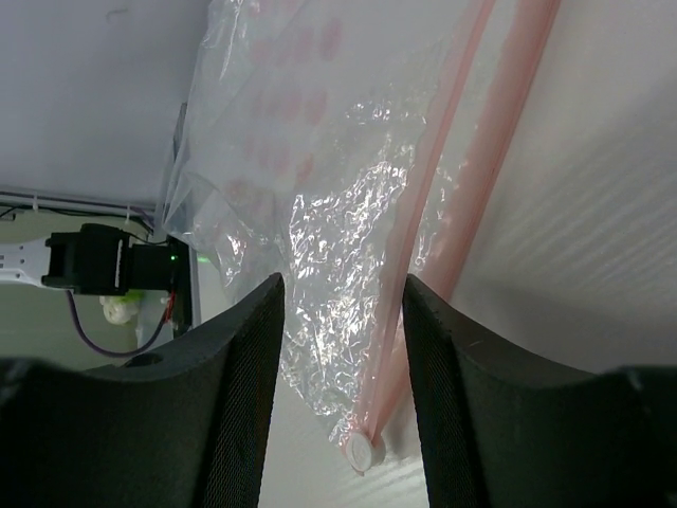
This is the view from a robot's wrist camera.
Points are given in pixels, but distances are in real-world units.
Determine the distance from point (336, 161) to point (21, 264).
47.0 centimetres
I want to know how far point (21, 264) is from the camera.
50.2 centimetres
Checking: how far is point (372, 455) from my camera right now?
18.2 centimetres
